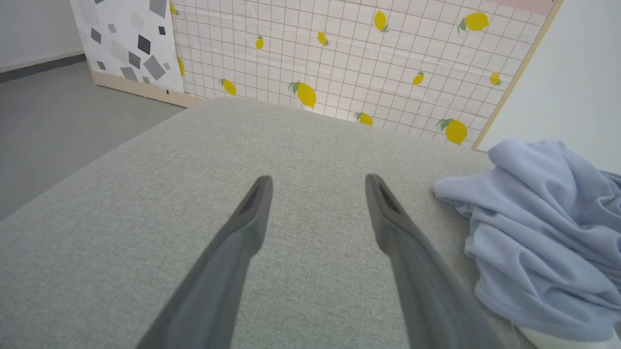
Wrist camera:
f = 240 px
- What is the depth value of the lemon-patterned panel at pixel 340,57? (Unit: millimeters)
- Approximately 848 millimeters.
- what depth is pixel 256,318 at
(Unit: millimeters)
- Estimated at 160 millimeters.
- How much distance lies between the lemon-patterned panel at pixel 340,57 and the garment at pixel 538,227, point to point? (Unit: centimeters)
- roughly 80.2 centimeters
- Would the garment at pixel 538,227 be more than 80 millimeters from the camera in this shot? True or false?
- True.
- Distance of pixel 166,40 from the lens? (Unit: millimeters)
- 962 millimeters from the camera.
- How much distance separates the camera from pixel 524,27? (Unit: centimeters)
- Roughly 67.3 centimeters from the viewpoint.
